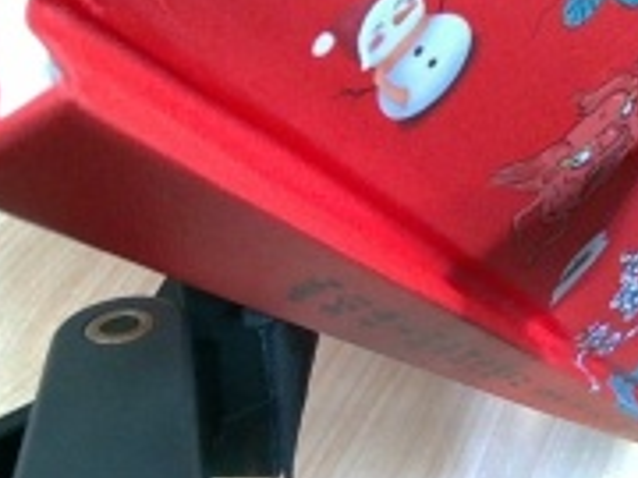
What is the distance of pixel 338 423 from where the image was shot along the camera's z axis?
10.37 inches

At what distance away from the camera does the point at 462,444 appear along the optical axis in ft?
0.908

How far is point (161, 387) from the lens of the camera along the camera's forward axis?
65mm

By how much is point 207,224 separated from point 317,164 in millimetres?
12

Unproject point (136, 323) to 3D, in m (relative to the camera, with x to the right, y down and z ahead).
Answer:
(-0.017, 0.008, 0.077)

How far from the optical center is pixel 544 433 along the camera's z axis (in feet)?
0.956

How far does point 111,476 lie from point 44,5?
0.032m

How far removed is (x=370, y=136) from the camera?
6.8 cm

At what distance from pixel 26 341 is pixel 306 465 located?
3.65 inches

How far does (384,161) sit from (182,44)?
2.4cm

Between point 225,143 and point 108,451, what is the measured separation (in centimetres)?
2.4

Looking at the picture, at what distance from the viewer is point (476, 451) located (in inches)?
10.96

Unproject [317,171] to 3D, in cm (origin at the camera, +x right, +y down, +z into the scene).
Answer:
(0.0, -0.6, 6.8)

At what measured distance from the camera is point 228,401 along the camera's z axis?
0.083 metres

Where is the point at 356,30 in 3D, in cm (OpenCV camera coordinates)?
(0.3, -1.6, 6.0)

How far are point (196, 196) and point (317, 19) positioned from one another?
0.016 m

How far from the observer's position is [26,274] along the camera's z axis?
0.246m

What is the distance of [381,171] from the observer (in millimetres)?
72
